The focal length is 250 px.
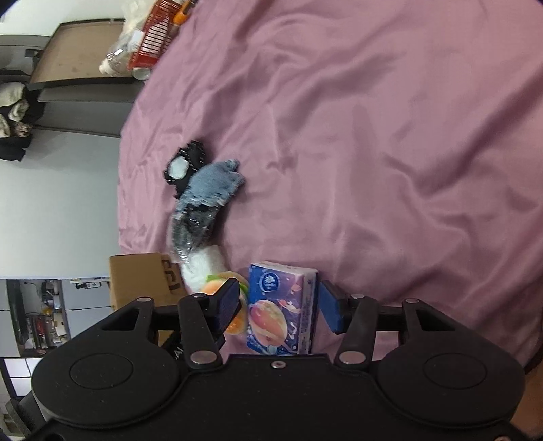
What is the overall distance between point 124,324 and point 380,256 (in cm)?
12.8

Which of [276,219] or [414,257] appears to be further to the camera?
[276,219]

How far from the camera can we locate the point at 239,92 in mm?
207

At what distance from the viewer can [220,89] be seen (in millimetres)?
206

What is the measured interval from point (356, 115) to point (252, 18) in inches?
6.65

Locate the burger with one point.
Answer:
[236,323]

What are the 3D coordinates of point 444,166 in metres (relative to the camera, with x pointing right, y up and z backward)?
(0.085, 0.029, -0.107)

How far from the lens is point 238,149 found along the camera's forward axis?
0.705ft

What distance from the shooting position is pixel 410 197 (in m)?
0.12

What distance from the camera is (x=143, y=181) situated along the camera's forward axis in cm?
43.0

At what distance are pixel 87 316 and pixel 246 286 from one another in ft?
8.66

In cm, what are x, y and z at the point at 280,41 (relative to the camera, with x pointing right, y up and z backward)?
(0.2, 15.4, -17.5)

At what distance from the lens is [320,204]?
0.16 meters

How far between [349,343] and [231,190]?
0.503 feet

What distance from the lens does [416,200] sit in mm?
121

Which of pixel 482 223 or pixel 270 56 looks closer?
pixel 482 223

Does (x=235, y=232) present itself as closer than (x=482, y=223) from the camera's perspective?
No

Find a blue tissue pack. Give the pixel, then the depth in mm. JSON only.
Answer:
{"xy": [282, 305], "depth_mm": 162}

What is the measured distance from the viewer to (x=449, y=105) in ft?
0.33
